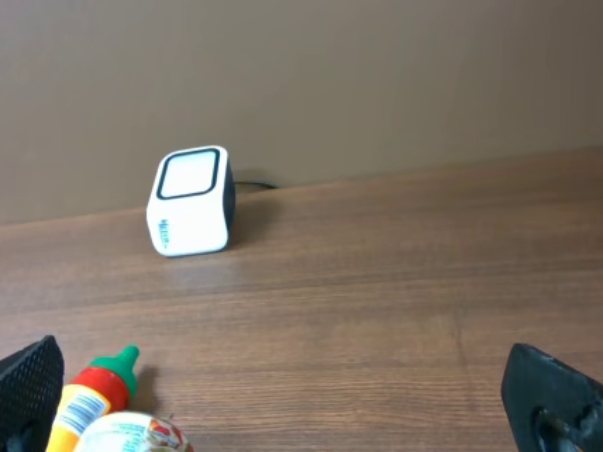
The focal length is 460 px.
Is the separation between the bottle near (100, 389) and the tool tip below 11 cm? Answer: no
